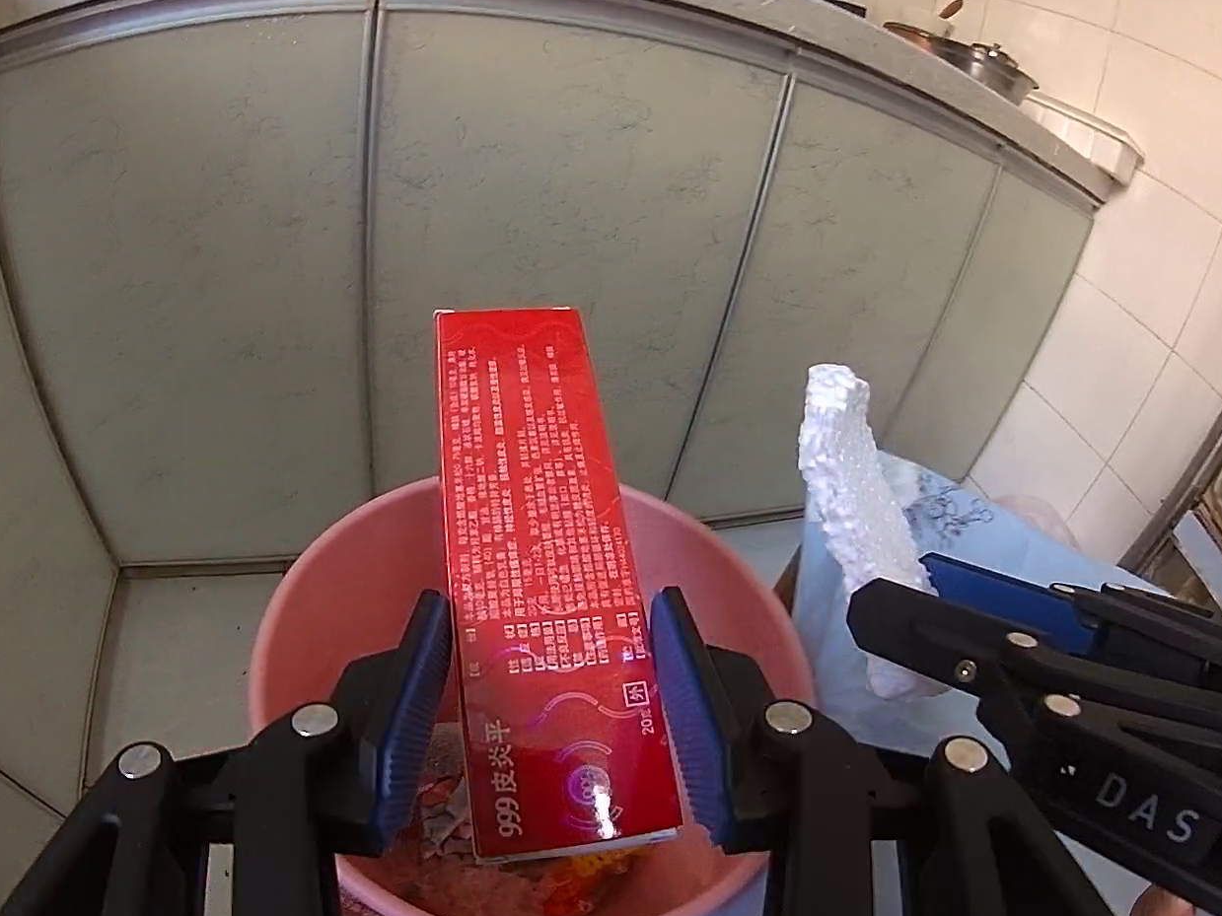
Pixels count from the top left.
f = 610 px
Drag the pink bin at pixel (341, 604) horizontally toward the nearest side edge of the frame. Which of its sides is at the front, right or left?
left
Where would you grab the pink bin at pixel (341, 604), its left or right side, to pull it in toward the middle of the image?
right
